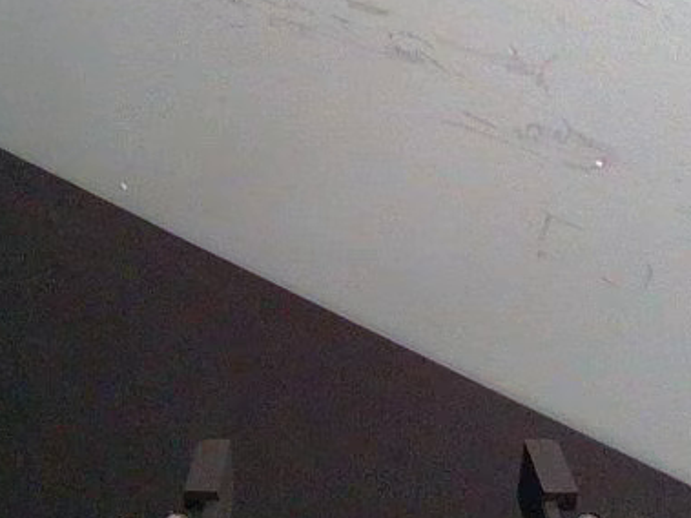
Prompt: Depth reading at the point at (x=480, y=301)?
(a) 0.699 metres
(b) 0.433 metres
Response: b

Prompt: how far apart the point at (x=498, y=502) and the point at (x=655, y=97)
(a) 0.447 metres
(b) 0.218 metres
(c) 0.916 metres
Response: b

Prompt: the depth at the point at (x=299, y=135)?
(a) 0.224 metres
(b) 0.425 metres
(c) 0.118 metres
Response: b

